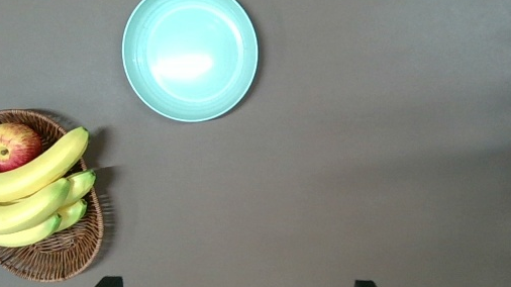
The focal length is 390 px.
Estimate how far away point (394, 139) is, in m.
0.60
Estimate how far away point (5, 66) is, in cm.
59.7
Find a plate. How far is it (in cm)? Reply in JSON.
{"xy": [190, 44], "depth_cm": 57.9}
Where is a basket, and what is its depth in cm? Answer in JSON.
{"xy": [60, 257], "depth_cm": 63.3}
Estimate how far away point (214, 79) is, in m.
0.58
